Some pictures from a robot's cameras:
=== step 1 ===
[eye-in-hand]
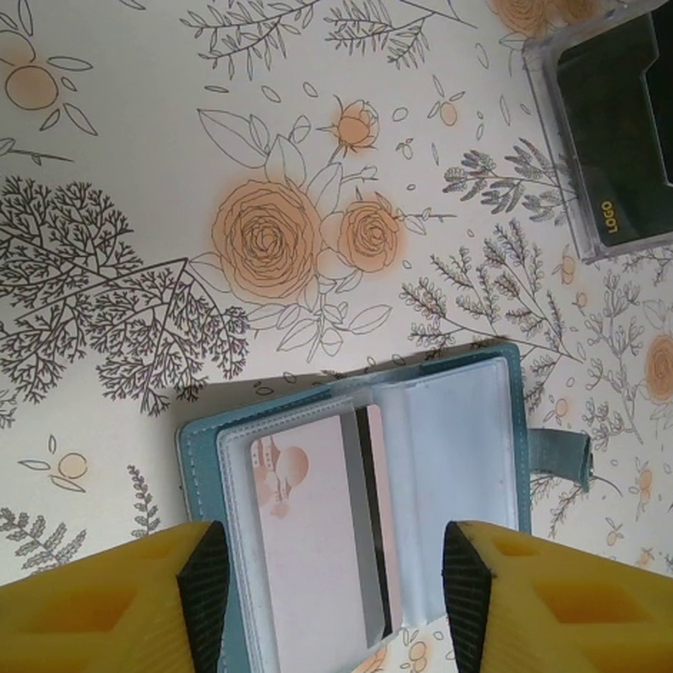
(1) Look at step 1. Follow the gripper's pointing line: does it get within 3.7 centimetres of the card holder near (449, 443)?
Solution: No
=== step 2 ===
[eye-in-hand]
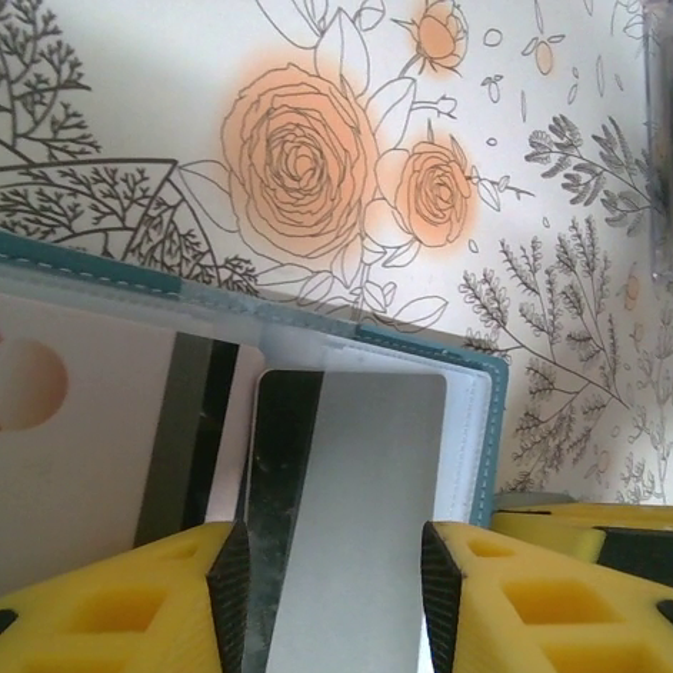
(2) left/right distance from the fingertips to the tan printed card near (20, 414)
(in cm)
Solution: Left 5 centimetres
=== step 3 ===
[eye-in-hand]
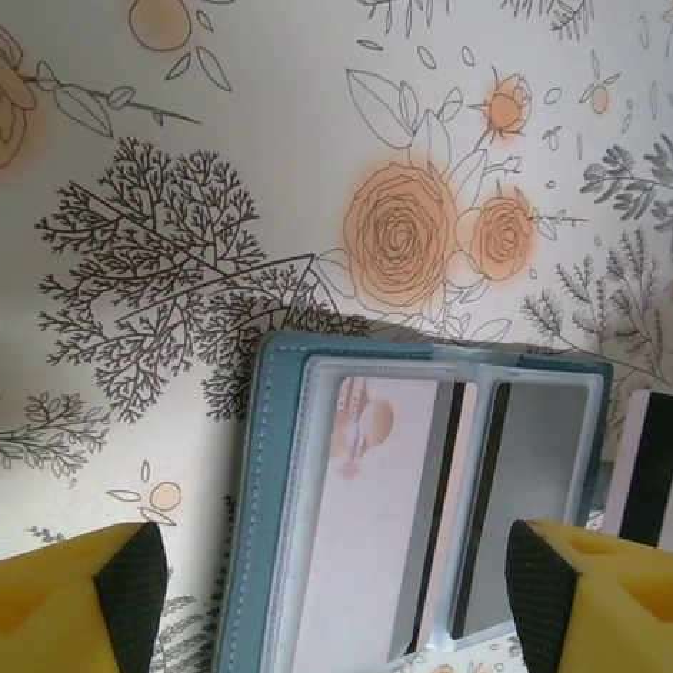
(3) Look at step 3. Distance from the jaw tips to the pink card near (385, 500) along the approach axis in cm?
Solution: 5 centimetres
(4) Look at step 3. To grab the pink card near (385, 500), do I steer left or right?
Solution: Right
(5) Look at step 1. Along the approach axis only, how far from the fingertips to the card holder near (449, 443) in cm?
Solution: 11 centimetres
